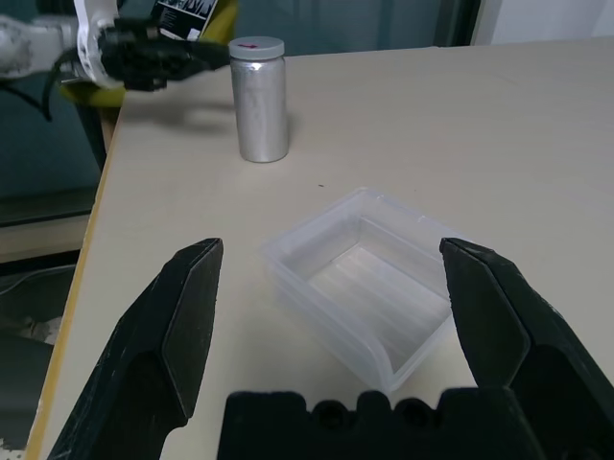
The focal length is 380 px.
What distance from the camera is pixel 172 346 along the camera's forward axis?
3.15 inches

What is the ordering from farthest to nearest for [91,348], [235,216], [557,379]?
[235,216], [91,348], [557,379]

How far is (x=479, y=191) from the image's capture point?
14.42 inches

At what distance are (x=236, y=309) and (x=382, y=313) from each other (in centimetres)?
9.5

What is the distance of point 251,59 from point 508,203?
273mm

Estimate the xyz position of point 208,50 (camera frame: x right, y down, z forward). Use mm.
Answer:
(-86, -172, 357)

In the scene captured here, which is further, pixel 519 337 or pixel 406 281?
pixel 406 281

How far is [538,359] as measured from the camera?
0.249 ft

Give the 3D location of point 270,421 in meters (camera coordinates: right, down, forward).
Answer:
(-0.005, 0.030, 0.058)

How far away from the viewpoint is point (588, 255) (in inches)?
11.37

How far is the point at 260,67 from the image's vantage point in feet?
1.14

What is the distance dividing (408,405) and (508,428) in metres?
0.01

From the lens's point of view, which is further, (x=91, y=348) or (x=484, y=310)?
(x=91, y=348)

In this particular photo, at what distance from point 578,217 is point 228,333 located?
317mm

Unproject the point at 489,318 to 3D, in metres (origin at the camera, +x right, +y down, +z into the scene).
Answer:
(0.047, 0.022, 0.093)

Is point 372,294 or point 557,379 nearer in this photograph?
point 557,379

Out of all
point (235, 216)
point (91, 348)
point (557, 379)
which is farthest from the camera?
point (235, 216)

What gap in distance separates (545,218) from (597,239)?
0.134 feet

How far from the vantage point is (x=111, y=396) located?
0.215 feet

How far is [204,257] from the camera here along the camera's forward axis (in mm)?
106

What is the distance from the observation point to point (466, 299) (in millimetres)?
106

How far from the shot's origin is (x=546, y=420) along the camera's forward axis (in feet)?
0.24

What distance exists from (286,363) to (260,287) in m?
0.06
